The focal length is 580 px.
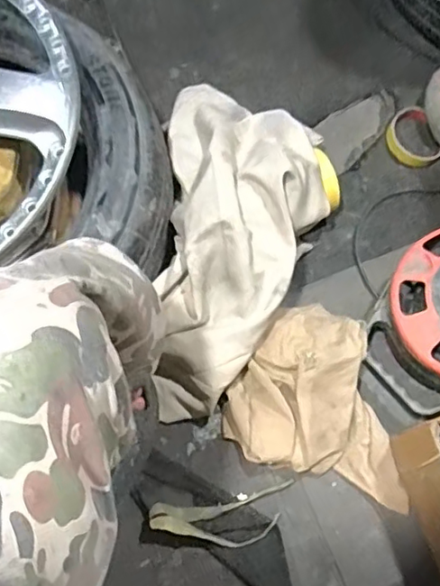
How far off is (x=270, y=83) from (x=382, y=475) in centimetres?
59.8

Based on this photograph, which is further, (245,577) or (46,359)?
(245,577)

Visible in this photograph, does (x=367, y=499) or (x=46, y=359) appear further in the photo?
(x=367, y=499)

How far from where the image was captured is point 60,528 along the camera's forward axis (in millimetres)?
287

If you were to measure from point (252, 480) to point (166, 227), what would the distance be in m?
0.328

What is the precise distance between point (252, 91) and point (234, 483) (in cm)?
58.1

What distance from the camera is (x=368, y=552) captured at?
664mm

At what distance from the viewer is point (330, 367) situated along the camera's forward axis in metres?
0.677

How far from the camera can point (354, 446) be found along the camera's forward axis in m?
0.688

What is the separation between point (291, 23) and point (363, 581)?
0.813 metres

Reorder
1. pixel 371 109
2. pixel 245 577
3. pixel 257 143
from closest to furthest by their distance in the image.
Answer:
pixel 245 577
pixel 257 143
pixel 371 109

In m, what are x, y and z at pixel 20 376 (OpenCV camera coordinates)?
(-0.092, 0.039, 0.264)

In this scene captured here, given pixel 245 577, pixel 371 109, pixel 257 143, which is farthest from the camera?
pixel 371 109

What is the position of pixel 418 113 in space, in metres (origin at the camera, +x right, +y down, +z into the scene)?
(0.283, -0.254, 0.850)

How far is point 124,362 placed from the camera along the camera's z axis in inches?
17.59

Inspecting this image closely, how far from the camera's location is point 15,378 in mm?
263

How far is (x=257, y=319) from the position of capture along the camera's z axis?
667mm

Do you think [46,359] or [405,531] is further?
[405,531]

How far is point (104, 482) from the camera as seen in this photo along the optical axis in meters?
0.321

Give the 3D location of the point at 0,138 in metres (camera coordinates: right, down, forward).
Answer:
(-0.236, -0.164, 0.643)

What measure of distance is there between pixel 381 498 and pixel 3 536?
0.527m

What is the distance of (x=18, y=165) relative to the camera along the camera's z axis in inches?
25.91

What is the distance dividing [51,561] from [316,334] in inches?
18.71
